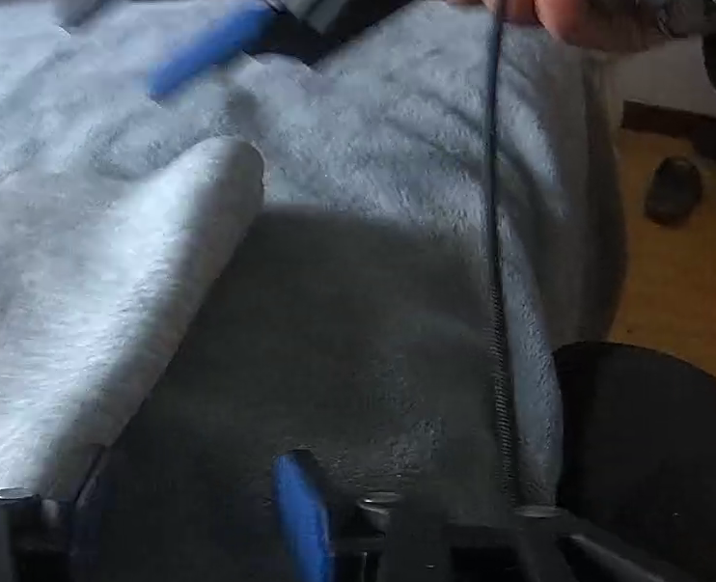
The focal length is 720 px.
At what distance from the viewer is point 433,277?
9.00 inches

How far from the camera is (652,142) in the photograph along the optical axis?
1.58m

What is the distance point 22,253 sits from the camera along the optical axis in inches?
8.93

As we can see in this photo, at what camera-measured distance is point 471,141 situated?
0.31m

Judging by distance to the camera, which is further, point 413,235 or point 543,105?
point 543,105

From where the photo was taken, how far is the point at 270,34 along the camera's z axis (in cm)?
27.0

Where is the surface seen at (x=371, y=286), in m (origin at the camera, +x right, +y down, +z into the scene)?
(0.004, -0.001, 0.223)

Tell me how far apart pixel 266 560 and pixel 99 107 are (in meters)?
0.28

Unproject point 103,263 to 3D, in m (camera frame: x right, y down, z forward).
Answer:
(-0.079, -0.009, 0.217)

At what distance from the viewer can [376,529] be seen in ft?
0.34

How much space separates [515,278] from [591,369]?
3.9 cm

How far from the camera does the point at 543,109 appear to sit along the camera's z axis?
0.35 metres

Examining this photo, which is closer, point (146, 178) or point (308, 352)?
point (308, 352)

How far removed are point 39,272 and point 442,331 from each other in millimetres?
129

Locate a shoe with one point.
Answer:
[674,192]

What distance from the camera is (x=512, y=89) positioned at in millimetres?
354

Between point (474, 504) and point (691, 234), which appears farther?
point (691, 234)

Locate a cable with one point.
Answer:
(494, 200)

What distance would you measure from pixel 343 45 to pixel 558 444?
172 millimetres
